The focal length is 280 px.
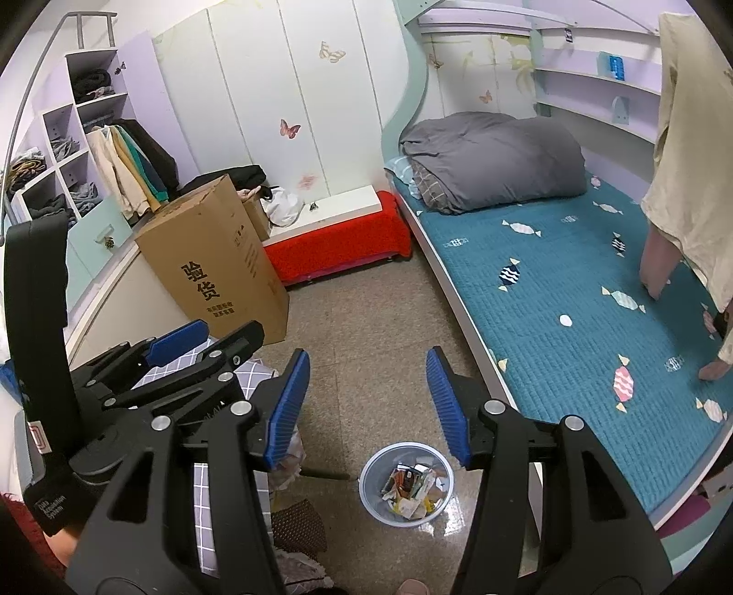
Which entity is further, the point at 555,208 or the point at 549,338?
the point at 555,208

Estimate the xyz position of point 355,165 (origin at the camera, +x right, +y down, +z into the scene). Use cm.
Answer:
(-8.1, -70.3, 161.5)

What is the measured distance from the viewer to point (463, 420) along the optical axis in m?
0.075

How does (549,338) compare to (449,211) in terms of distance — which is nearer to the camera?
(549,338)

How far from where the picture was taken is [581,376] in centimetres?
50.5

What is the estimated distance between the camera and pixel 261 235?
4.778 ft

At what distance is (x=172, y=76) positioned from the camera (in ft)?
3.315

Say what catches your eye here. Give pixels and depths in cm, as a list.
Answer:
- bed (573,321): 62.7 cm

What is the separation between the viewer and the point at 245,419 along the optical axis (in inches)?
2.75

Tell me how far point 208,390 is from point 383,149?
1685mm

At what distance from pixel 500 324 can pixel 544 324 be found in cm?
13.1

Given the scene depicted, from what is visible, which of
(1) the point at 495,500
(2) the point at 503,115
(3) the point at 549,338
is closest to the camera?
(1) the point at 495,500

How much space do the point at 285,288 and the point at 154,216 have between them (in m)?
0.865

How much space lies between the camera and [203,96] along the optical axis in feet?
3.788

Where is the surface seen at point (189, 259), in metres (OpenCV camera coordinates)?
(-0.769, -0.097, 1.038)

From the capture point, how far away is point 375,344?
4.211ft

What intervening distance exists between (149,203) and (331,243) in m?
1.014

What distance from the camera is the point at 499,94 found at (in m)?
1.367
